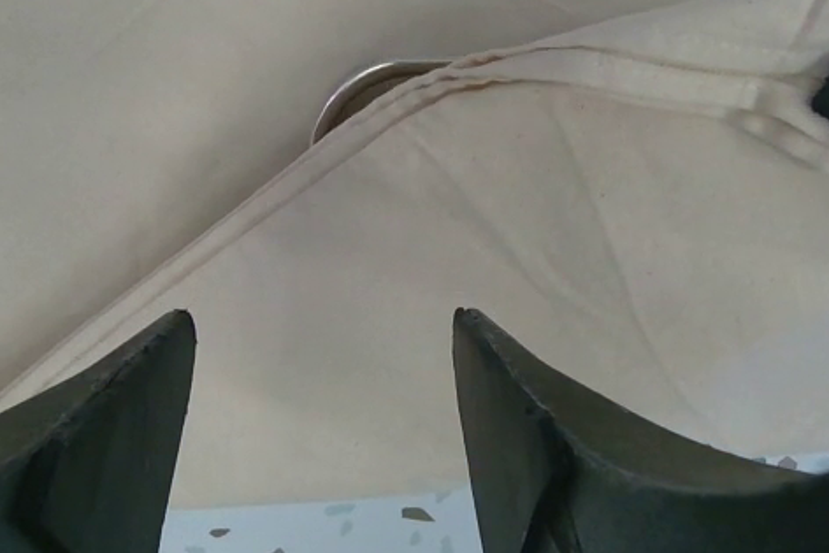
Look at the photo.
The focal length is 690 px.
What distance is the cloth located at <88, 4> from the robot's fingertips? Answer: Approx. 14.6 centimetres.
